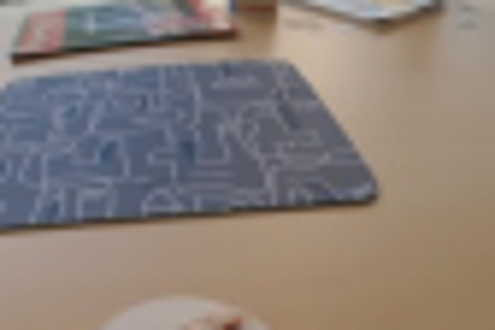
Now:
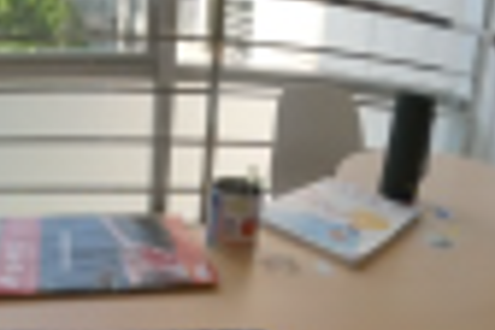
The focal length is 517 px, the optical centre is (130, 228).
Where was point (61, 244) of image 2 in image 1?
[86, 20]
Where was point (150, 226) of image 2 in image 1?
[173, 5]
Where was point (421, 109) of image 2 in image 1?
out of view
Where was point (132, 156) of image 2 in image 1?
hidden
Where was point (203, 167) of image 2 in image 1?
hidden
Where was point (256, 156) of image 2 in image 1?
out of view
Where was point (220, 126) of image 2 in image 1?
out of view
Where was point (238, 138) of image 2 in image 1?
out of view
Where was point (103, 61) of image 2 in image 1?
out of view
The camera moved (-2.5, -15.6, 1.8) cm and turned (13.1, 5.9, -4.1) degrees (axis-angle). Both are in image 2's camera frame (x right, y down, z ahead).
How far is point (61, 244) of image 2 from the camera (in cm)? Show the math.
Match in image 1: (86, 20)
Lens distortion: too large to triangulate
Estimated depth ≈ 69.5 cm
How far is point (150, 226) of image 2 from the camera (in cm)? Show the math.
Match in image 1: (173, 5)
Lens distortion: too large to triangulate
Estimated depth ≈ 75.5 cm
